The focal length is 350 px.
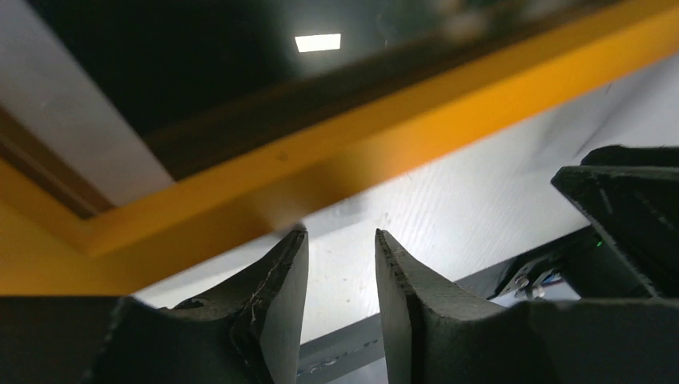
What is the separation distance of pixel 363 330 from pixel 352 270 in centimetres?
10.6

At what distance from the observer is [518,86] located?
113 mm

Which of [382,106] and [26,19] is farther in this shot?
[382,106]

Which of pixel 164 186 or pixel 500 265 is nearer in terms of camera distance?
pixel 164 186

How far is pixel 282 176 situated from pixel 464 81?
0.216 ft

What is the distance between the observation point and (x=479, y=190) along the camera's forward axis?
193 mm

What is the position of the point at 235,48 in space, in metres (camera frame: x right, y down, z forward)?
(-0.027, -0.035, 0.087)

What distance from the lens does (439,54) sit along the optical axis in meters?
0.11

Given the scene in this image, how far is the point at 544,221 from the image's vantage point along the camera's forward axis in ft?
0.91

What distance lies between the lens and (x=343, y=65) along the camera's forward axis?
0.332 feet

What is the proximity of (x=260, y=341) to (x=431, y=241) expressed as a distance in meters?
0.16

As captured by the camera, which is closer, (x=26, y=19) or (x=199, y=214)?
(x=26, y=19)

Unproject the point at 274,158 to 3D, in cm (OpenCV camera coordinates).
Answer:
(-2.1, -1.0, 10.4)

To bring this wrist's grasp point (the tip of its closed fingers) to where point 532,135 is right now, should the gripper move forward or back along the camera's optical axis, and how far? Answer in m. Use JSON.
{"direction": "forward", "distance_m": 0.027}

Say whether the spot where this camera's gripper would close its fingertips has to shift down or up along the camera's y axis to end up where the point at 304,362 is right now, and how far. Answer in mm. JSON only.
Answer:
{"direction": "down", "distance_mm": 118}

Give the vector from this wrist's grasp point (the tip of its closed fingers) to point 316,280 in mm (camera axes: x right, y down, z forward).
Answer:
(-13, 30, 37)

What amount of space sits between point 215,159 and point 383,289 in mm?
67

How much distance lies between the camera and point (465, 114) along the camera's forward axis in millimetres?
112

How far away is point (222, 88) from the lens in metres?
0.09

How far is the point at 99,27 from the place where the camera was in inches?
2.88

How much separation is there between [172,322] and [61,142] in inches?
2.85

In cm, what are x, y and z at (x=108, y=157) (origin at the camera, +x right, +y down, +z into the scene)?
(-6.3, -0.9, 9.2)

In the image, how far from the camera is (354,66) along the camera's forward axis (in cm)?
10.3

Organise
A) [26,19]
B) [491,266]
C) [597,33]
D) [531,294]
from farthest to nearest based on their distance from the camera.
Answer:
1. [531,294]
2. [491,266]
3. [597,33]
4. [26,19]

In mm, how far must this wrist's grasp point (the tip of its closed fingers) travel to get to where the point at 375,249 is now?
22

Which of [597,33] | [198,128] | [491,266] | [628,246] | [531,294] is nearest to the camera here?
[198,128]

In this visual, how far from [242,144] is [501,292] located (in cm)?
34.7
